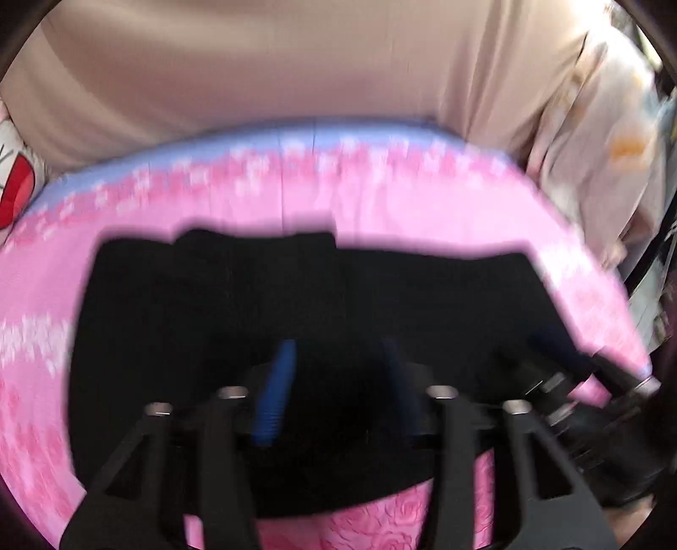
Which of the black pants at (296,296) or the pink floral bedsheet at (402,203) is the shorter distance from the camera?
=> The black pants
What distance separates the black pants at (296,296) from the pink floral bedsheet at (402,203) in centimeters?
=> 20.5cm
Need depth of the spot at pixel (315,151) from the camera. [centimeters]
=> 39.7cm
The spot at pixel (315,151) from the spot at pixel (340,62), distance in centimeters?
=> 15.9cm
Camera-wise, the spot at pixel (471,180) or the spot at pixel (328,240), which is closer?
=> The spot at pixel (328,240)
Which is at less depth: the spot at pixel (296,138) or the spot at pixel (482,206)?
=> The spot at pixel (482,206)
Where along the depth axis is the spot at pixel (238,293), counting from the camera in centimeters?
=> 19.0cm
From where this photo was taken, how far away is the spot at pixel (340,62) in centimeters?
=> 29.6cm
